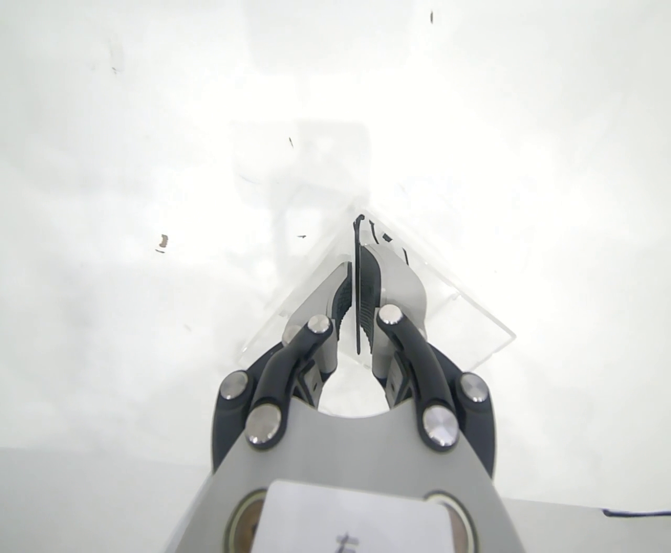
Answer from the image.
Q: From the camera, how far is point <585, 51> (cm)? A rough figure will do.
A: 10
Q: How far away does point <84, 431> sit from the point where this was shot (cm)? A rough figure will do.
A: 19
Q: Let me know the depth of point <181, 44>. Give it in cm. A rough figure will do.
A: 10
